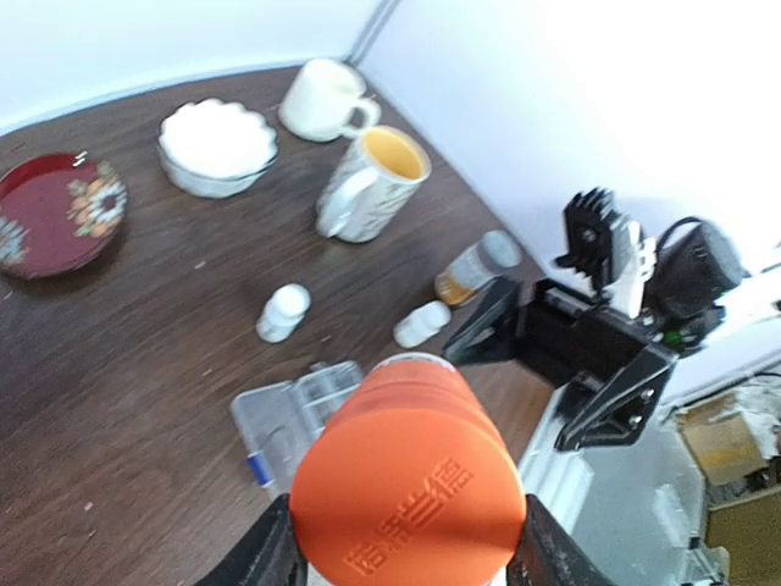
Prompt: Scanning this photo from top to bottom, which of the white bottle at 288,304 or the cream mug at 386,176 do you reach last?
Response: The white bottle.

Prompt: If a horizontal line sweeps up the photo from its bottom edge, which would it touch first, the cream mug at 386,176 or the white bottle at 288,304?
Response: The white bottle.

